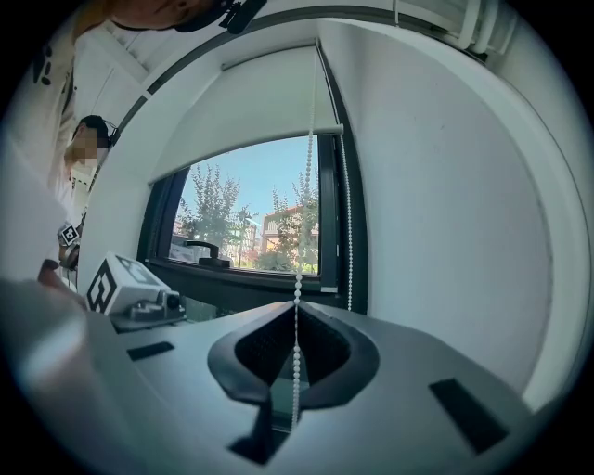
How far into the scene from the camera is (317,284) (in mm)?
263

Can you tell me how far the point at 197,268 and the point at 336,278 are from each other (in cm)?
35.7

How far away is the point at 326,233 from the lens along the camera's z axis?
279 millimetres

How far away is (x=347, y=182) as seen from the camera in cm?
25.9

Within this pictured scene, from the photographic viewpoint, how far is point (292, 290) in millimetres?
274

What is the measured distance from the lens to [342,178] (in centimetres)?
28.8

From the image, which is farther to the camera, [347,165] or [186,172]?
[186,172]

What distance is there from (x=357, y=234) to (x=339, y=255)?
5.9cm

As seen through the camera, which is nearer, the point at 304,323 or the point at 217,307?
the point at 304,323

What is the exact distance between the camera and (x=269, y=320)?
0.244ft

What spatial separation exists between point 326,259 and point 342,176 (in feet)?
0.60

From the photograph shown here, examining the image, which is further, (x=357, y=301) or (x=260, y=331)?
(x=357, y=301)

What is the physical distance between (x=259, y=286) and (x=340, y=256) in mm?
183

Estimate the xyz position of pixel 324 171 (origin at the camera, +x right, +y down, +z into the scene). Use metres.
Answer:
(0.062, -0.153, 0.310)

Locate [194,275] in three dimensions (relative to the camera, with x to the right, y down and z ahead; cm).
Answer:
(-28.6, 10.8, 33.0)

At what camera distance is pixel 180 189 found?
47.7 cm

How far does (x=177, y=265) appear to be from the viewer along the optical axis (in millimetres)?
344

